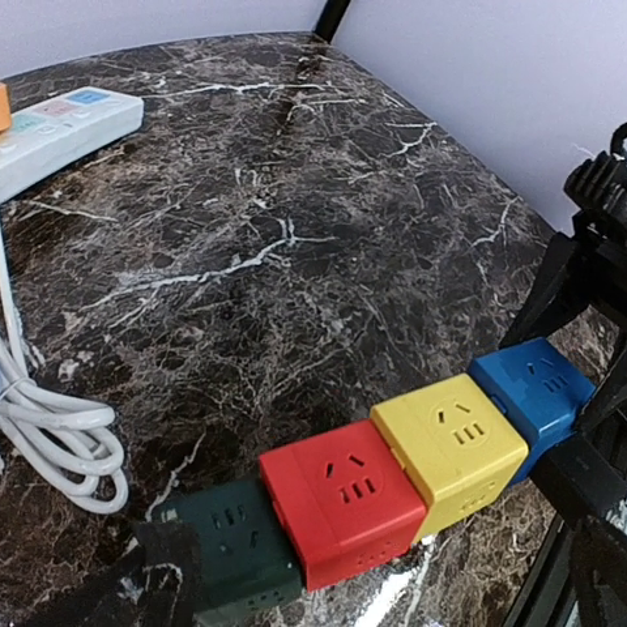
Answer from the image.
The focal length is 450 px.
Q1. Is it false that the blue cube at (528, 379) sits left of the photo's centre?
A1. yes

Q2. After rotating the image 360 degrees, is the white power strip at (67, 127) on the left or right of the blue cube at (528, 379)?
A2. left

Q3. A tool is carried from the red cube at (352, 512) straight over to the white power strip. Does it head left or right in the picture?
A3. left

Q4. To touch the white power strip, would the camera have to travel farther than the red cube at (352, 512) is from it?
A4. yes

